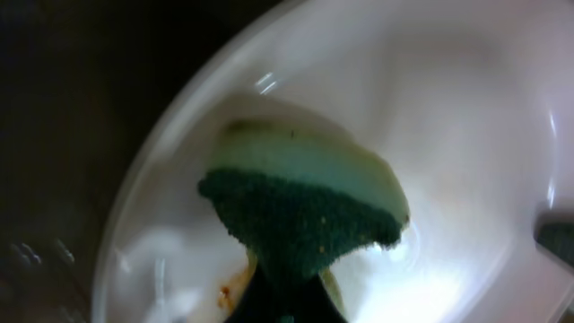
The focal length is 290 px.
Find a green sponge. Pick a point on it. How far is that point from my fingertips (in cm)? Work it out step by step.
Where the fingertips would meet: pixel (284, 265), depth: about 9.5 cm
Green sponge: pixel (303, 192), depth: about 7.7 cm
Ahead = object depth - fingertip depth = 7.7 - 9.5 = -1.8 cm
Right of the fingertips: about 0.5 cm
Down from the fingertips: about -2.6 cm
Distance = sqrt(ahead^2 + right^2 + down^2) = sqrt((-1.8)^2 + 0.5^2 + (-2.6)^2) = 3.2 cm
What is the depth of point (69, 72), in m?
0.070
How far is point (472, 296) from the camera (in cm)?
14.2
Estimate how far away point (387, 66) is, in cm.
8.8
